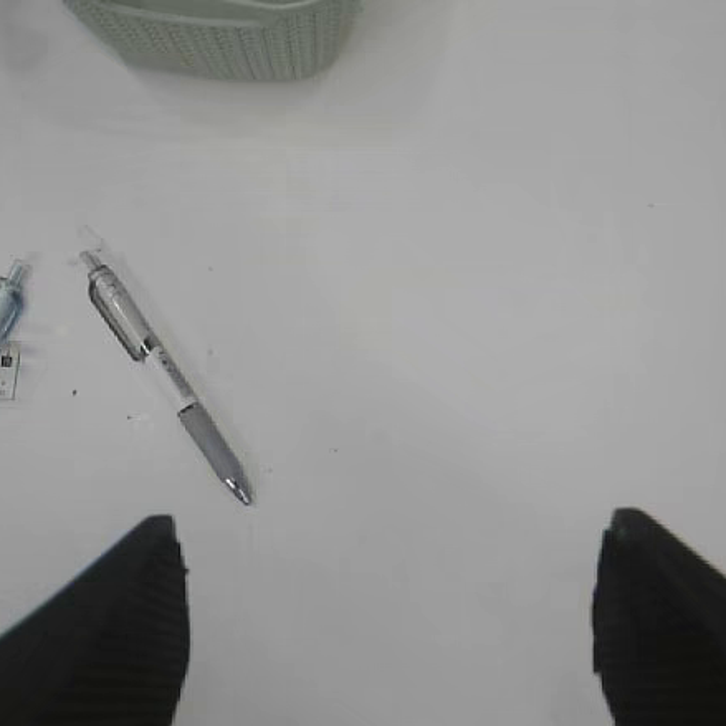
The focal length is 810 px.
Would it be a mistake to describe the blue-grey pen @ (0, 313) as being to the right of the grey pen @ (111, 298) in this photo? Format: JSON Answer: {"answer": "yes"}
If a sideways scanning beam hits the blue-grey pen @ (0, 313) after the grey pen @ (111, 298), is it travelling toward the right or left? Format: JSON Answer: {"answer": "left"}
